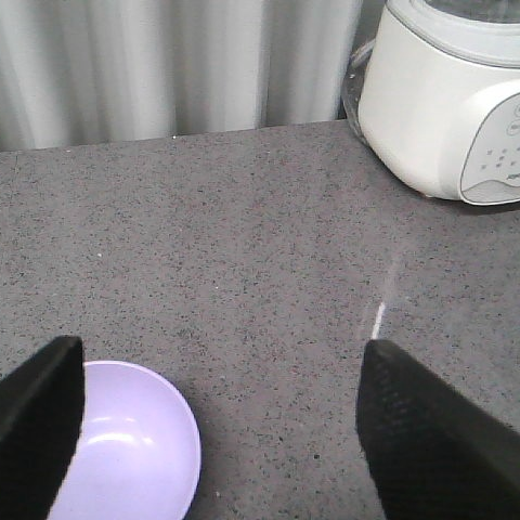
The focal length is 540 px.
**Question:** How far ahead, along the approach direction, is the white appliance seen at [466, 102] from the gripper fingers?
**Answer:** 39.1 cm.

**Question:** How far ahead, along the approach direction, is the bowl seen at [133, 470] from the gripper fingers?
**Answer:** 18.4 cm.

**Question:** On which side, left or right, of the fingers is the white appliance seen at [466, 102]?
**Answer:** Right.

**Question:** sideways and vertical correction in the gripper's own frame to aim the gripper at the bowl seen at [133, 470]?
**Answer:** 5.8 cm left, then 20.2 cm down.

